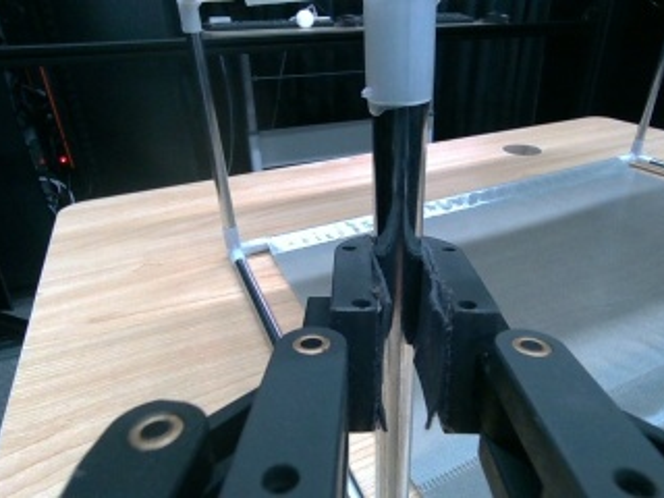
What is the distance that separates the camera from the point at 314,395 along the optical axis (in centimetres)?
6.1

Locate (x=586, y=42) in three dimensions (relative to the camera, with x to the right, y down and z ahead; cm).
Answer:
(79.2, -64.3, 136.1)

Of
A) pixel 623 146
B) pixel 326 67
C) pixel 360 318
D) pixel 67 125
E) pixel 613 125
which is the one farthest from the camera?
pixel 326 67

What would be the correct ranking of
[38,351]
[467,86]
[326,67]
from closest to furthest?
[38,351] → [326,67] → [467,86]

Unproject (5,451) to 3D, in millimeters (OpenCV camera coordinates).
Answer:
(-155, 96, 219)

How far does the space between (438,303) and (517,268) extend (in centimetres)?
28.0

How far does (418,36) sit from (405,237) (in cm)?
3.9

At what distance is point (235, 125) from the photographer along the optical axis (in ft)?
5.496

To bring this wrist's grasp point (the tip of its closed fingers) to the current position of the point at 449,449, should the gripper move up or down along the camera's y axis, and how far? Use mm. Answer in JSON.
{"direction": "down", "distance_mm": 85}

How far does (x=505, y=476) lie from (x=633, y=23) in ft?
5.253

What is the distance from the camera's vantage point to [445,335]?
7.7 centimetres

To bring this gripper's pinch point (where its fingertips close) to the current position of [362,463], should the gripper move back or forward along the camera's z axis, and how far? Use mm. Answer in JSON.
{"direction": "forward", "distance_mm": 88}

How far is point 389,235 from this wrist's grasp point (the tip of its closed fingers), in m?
0.021

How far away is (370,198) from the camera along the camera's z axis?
467 millimetres

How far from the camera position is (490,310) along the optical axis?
0.076 meters

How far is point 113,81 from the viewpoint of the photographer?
4.960ft

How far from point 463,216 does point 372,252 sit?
34.1 centimetres

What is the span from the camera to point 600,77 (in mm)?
1362

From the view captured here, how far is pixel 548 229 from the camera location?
390 mm

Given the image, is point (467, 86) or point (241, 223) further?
point (467, 86)

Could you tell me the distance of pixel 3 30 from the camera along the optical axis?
1.525m

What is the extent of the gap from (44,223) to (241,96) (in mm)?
749

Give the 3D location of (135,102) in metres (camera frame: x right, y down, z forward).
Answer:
(-0.648, -0.485, 1.518)

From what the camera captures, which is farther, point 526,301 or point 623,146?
point 623,146

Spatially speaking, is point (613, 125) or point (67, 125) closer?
point (613, 125)

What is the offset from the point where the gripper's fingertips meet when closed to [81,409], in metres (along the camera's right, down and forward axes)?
(-0.144, 0.076, 0.125)

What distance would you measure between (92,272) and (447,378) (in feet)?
1.147
